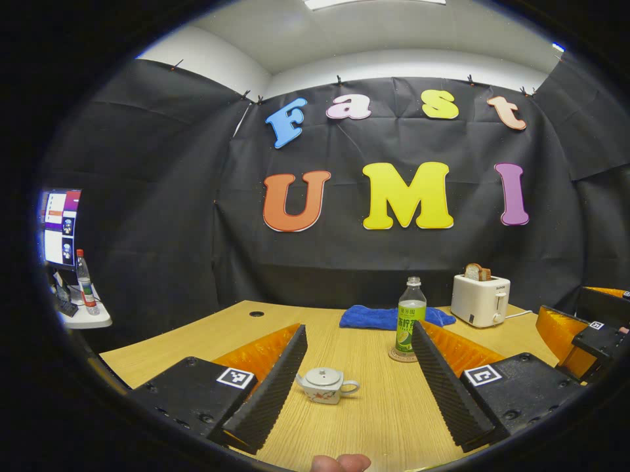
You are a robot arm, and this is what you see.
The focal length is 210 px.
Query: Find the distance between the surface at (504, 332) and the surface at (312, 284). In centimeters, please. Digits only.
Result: 69.1
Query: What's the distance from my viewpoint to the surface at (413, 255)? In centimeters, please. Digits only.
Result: 68.3
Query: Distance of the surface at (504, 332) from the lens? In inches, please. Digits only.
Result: 12.8
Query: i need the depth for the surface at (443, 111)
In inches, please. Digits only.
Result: 28.1
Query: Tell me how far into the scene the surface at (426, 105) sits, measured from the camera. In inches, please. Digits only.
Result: 29.1
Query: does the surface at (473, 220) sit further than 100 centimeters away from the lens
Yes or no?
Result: no
